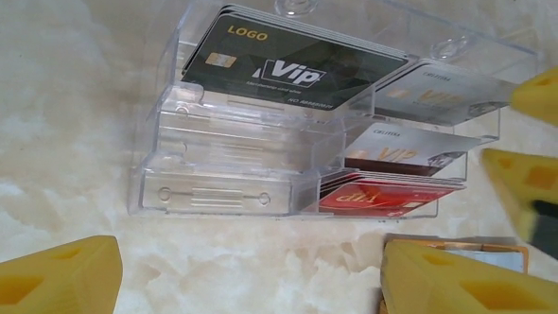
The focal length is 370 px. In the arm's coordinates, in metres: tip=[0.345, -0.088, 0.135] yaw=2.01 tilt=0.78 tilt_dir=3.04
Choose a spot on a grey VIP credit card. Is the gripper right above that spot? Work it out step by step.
Grey VIP credit card: pixel (250, 57)
Where the gripper would land: (147, 222)
Gap right in the picture ≈ 0.020 m
Gap up in the picture ≈ 0.071 m
Picture right, in the arm's axes = (cos(yaw), sin(yaw)) = (cos(2.01), sin(2.01)) = (-0.425, 0.905)
Picture up, in the arm's axes = (-sin(yaw), cos(yaw)) = (-0.905, -0.425)
Move = gap right * picture right + gap up * picture up = 0.020 * (-0.425, 0.905) + 0.071 * (-0.905, -0.425) = (-0.073, -0.012) m
Target = tip + move = (0.345, -0.088) + (-0.073, -0.012) = (0.272, -0.100) m
Length of the move = sqrt((-0.073)^2 + (-0.012)^2) = 0.074 m
Lined up (within 0.02 m)? 0.074 >= 0.02, so no
